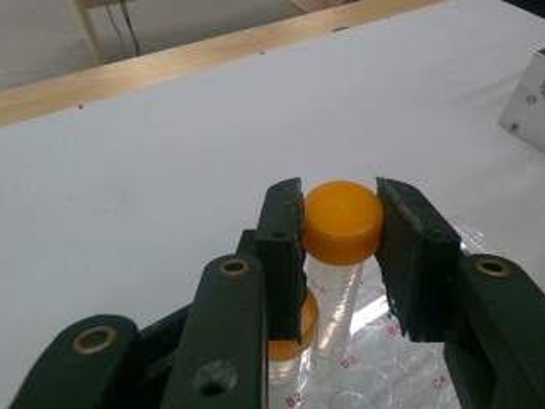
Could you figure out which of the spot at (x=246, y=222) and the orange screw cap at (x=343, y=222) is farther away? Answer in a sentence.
The spot at (x=246, y=222) is the more distant one.
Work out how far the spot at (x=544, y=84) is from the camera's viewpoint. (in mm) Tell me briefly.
About 292 mm from the camera.
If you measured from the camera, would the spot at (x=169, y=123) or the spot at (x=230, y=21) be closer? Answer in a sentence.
The spot at (x=169, y=123) sits closer.
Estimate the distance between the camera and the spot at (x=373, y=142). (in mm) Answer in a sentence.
I'd estimate 327 mm.
